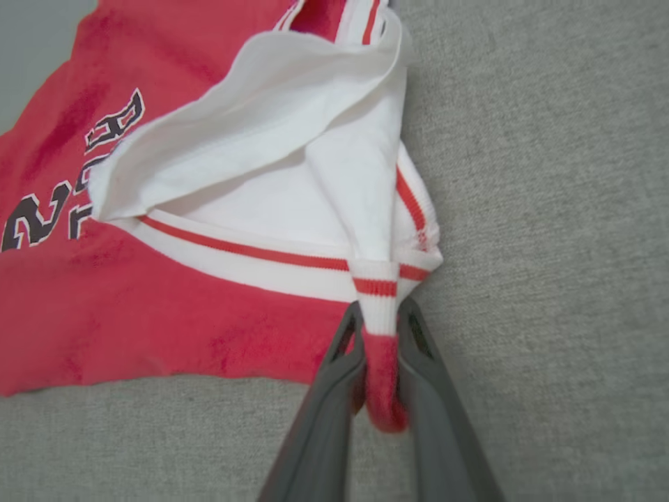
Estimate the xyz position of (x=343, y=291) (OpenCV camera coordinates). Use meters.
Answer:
(0.003, 0.013, 0.112)

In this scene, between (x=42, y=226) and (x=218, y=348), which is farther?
(x=42, y=226)

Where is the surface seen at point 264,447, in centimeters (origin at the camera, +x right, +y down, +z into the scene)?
(-2.3, 6.5, 11.2)

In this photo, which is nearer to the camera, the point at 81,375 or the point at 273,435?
the point at 273,435

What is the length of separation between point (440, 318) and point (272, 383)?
0.061 m

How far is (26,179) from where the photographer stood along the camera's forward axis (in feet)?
0.840

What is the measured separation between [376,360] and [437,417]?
23 mm

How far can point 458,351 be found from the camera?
9.2 cm

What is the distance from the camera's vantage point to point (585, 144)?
0.308ft

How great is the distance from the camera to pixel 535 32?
0.375 feet

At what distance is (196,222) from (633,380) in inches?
5.76

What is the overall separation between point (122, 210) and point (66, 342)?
7.6cm

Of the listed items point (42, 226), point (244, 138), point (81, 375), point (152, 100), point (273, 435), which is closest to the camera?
point (273, 435)

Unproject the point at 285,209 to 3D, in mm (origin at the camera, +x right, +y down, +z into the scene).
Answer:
(-17, -14, 127)

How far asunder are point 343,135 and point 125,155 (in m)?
0.079

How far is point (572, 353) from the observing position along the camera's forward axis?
80 mm

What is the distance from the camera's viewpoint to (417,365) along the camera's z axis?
7.2 centimetres

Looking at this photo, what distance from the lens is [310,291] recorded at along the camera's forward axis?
118mm

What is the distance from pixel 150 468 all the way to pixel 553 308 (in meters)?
0.153

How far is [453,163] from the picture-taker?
0.111 m

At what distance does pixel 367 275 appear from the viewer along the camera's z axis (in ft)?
0.292

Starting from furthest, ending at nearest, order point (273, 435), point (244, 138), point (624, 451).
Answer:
point (244, 138) → point (273, 435) → point (624, 451)
